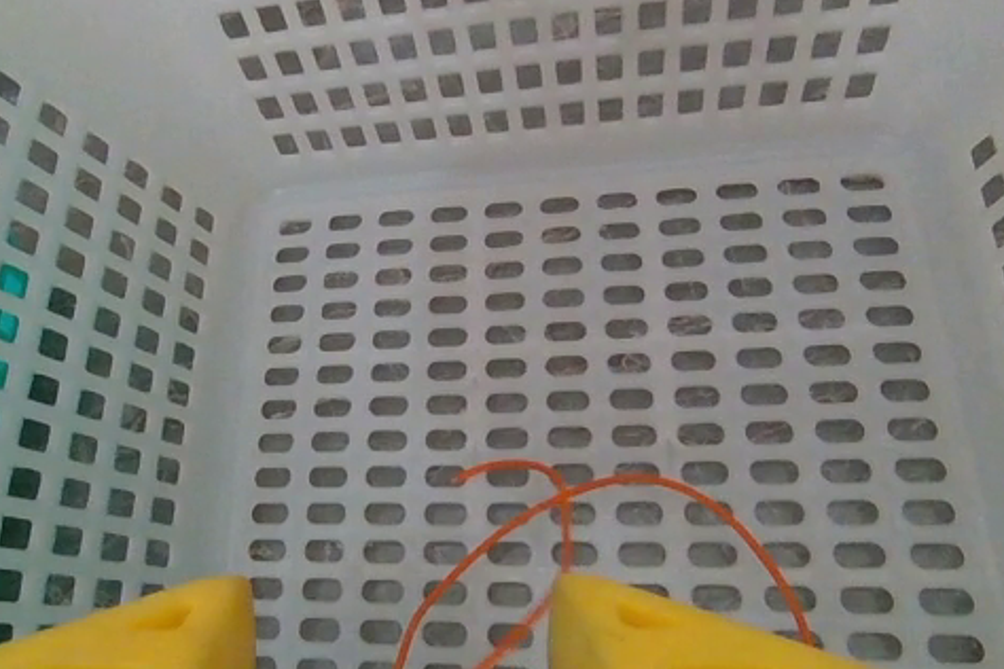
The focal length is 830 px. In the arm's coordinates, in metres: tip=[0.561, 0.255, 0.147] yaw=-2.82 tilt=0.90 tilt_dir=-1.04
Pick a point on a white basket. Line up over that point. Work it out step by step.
White basket: pixel (346, 151)
Where the gripper would land: (527, 643)
Error right in the image ≈ -0.043 m
Error up in the image ≈ 0.134 m
Image right, in the arm's axes = (cos(yaw), sin(yaw)) = (cos(-2.82), sin(-2.82)) = (-0.949, -0.316)
Image up, in the arm's axes = (-sin(yaw), cos(yaw)) = (0.316, -0.949)
Move = error right × image right + error up × image up = -0.043 × (-0.949, -0.316) + 0.134 × (0.316, -0.949) = (0.083, -0.114) m
New position = tip + move = (0.561, 0.255) + (0.083, -0.114) = (0.644, 0.141) m
Length of the move = √(0.083² + (-0.114)²) = 0.141 m
Lined up before moving (within 0.02 m)? 0.141 ≥ 0.02, so no
